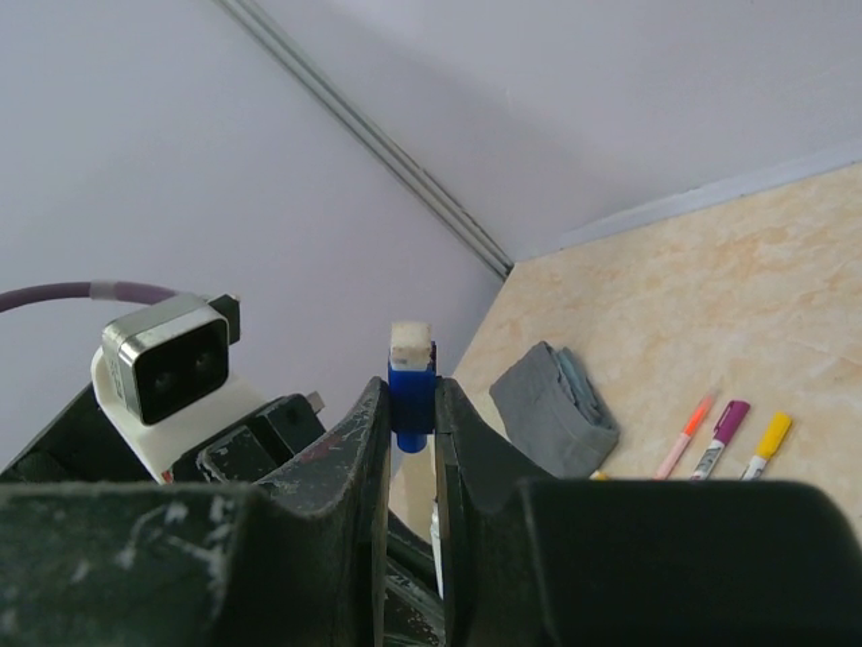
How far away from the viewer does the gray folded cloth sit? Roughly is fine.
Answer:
581 mm.
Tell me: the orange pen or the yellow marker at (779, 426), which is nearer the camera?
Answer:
The yellow marker.
